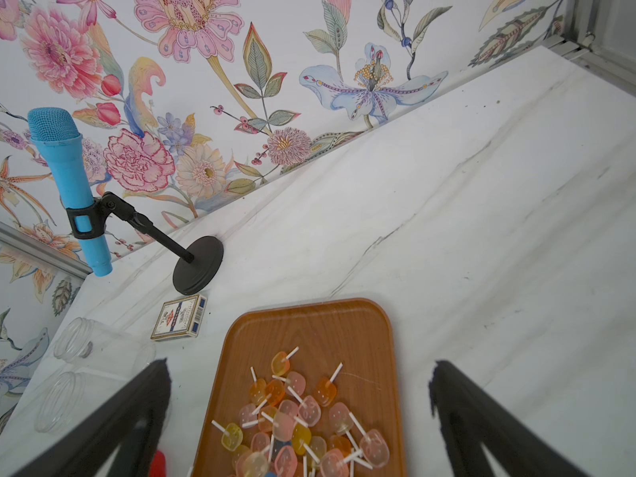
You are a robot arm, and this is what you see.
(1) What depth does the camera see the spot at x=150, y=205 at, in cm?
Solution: about 60.2 cm
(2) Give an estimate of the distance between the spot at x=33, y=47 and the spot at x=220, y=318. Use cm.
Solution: about 47.8 cm
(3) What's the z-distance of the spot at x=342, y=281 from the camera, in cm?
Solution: about 34.1 cm
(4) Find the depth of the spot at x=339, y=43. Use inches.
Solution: about 15.8 in
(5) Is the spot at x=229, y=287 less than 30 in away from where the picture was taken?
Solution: yes
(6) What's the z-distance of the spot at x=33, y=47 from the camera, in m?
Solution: about 0.365 m
